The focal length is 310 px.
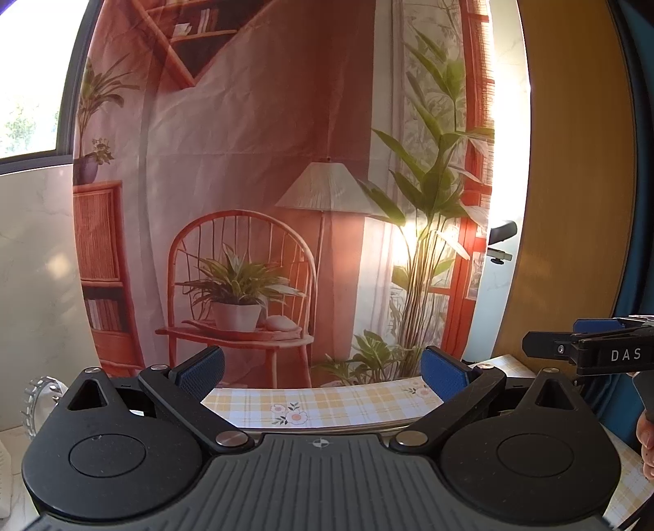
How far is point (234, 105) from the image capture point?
2.136 ft

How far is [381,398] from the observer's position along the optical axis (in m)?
0.565

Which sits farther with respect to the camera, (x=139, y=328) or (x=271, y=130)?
(x=139, y=328)

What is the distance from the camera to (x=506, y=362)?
67.6 cm

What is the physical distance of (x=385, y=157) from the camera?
0.722 m

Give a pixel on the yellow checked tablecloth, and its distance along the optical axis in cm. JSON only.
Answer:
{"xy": [327, 404], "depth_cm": 54.0}

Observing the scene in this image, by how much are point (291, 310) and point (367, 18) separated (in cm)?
84.9

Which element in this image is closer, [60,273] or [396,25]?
[396,25]

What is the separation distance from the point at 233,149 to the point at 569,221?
846mm

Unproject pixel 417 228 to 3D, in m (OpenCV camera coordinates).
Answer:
(0.257, -0.128, 0.786)

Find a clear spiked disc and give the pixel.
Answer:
[39,392]

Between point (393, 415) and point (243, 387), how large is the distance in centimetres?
53.3

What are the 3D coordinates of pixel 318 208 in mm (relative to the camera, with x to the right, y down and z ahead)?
(-7, -170, 748)

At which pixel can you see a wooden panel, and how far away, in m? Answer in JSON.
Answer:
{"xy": [572, 184], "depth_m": 0.518}

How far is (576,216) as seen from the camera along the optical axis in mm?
531

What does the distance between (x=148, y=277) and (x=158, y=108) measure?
465 millimetres

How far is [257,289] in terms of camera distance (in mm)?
802

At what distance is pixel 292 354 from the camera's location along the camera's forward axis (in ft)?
2.853

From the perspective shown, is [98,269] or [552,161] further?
[98,269]

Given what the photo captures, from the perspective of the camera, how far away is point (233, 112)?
2.154 ft
